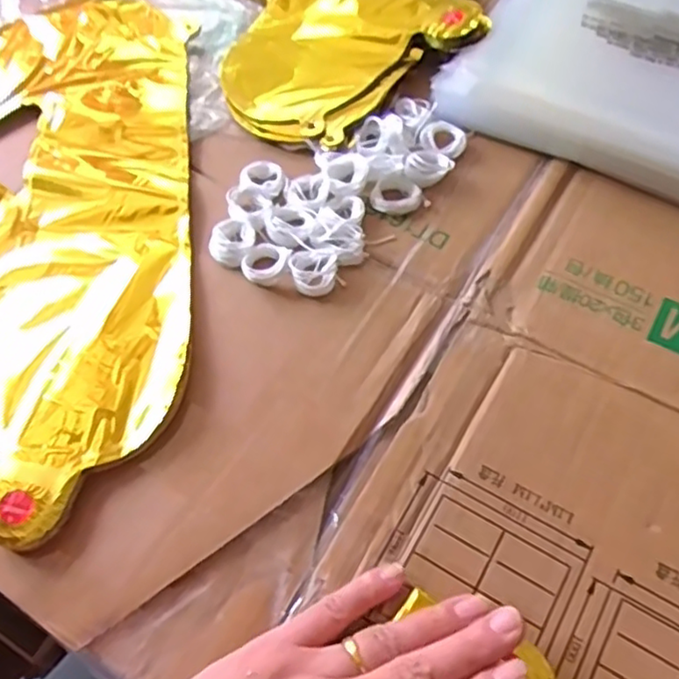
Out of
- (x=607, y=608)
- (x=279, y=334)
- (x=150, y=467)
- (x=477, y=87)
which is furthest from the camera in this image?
(x=477, y=87)

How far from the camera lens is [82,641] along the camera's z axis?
29.3cm

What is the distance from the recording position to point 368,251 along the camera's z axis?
395 mm

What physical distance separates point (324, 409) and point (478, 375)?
84 mm

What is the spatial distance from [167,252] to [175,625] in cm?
20.6

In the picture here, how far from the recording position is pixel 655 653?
0.926ft

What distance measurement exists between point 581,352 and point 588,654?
14.9 centimetres

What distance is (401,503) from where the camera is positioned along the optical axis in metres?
0.32

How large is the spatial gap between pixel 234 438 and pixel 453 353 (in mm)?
125

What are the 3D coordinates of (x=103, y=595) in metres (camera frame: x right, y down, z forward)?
(-0.107, 0.116, 0.300)

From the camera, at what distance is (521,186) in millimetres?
427

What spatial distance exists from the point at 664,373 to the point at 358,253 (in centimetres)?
17.8

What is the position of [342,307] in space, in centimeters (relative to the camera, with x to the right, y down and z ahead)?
(0.2, -1.8, 37.8)

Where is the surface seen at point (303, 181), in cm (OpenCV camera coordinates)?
(-2.3, -10.1, 42.0)

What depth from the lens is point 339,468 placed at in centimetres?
33.1

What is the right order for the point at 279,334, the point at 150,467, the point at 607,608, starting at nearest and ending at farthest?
the point at 607,608 < the point at 150,467 < the point at 279,334

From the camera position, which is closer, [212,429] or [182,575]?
[182,575]

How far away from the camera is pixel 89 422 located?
0.34m

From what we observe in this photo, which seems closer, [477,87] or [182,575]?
[182,575]

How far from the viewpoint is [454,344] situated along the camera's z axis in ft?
1.19

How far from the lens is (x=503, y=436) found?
332 millimetres

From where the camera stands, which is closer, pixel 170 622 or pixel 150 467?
pixel 170 622

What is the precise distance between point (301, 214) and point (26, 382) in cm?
18.3
